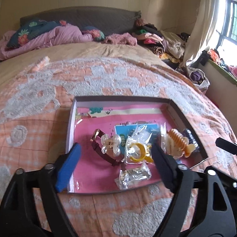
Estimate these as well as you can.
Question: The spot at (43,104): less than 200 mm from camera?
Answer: no

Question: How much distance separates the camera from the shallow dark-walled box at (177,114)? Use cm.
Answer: About 31.7 cm from the camera.

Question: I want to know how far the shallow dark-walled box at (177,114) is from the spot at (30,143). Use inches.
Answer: Close to 16.0 in.

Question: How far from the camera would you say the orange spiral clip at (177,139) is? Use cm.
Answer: Approximately 21.9 cm.

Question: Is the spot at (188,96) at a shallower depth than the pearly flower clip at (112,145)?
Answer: no

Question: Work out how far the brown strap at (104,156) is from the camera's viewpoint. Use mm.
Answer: Estimated at 189 mm.

